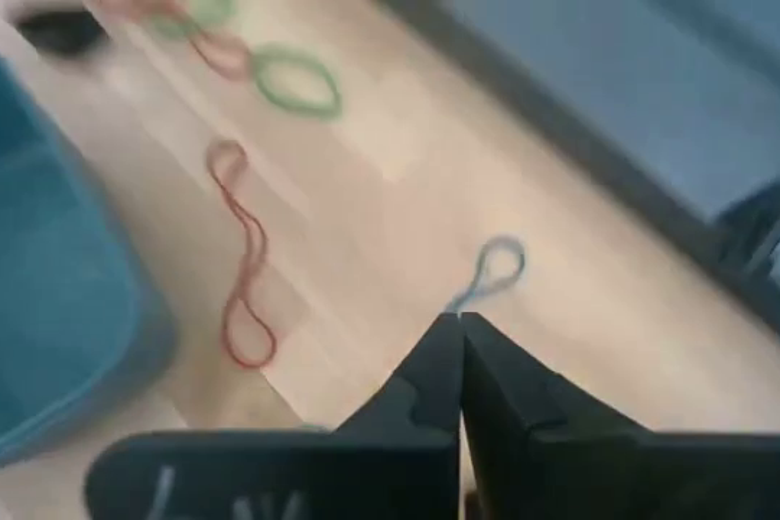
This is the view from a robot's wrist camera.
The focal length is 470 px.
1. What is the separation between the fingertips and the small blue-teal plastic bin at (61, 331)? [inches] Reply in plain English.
The gap from the gripper tips to the small blue-teal plastic bin at (61, 331) is around 10.4 inches.
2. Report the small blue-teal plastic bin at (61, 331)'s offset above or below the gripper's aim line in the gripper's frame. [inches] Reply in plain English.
The up/down move of the end effector in its own frame that lines it up with the small blue-teal plastic bin at (61, 331) is 3.0 inches down.
